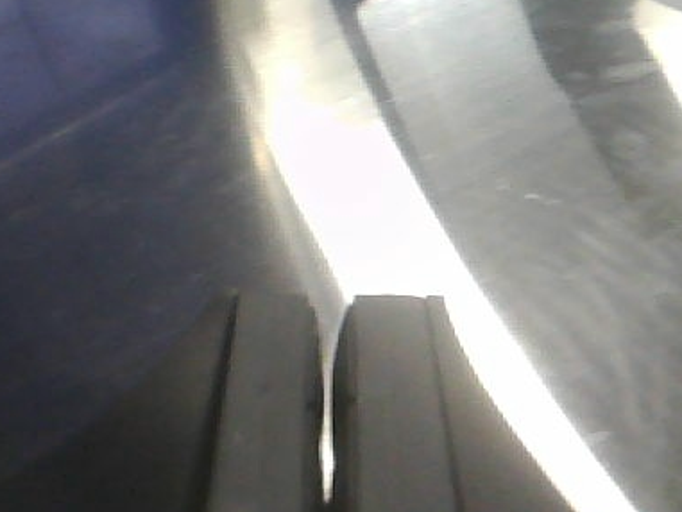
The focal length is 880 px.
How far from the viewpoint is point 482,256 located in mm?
285

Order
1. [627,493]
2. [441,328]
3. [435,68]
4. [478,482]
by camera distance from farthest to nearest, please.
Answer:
1. [435,68]
2. [627,493]
3. [441,328]
4. [478,482]

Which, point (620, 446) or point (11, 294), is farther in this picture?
point (11, 294)

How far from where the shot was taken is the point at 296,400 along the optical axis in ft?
0.298

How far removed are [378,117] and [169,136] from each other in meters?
0.085

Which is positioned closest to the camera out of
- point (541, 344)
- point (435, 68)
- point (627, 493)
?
point (627, 493)

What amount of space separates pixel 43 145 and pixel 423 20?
0.613 ft

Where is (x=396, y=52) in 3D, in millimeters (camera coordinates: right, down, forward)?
(25, -92, 396)

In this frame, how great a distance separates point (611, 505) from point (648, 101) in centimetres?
18.8

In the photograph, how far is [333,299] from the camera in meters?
0.279

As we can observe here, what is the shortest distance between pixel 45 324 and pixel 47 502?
0.703 feet

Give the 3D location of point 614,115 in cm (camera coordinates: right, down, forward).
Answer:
(10.6, -5.5, 34.5)

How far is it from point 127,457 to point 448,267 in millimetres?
212

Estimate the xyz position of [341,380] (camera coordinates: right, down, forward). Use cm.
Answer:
(0.0, 1.3, 9.6)

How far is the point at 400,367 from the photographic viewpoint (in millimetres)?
94

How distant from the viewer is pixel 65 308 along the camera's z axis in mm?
277

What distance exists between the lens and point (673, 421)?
23.5 cm

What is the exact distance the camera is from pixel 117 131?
35.6 centimetres

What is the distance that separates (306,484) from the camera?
0.081 metres

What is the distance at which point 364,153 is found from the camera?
336mm

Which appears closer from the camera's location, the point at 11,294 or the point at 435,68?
the point at 11,294

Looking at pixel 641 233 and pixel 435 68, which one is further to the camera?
pixel 435 68
